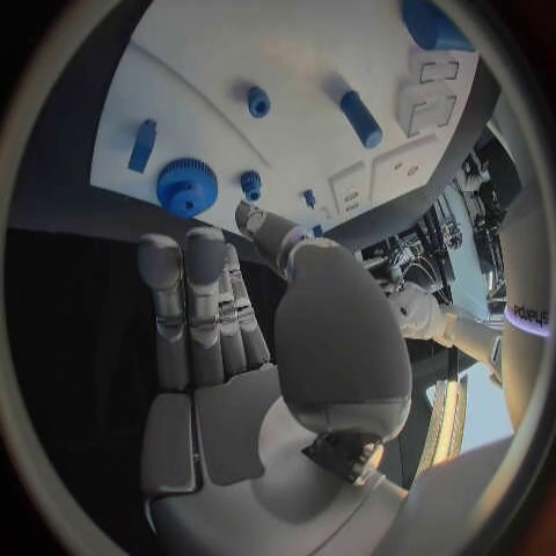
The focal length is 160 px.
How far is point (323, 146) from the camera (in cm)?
13.1
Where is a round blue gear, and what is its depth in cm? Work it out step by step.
Pixel: (185, 184)
Edge pixels: (187, 158), (187, 217)
Span in pixels = 217 − 158 = 59 px
Real span ≈ 4.7 cm
Depth = focal length × real span / span in pixels = 160 × 4.7 / 59 = 12.7 cm
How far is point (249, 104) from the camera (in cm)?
6.8
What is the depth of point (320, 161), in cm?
15.2
